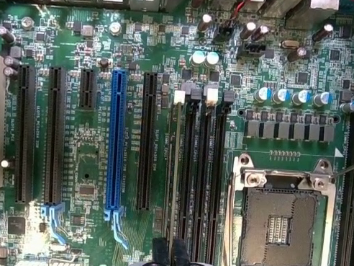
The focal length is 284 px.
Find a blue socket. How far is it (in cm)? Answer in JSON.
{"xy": [118, 141], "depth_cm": 18.2}
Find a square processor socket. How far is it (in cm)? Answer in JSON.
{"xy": [283, 225], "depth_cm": 19.6}
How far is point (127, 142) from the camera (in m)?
0.192
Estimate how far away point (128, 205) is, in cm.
19.5
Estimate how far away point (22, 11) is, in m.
0.185
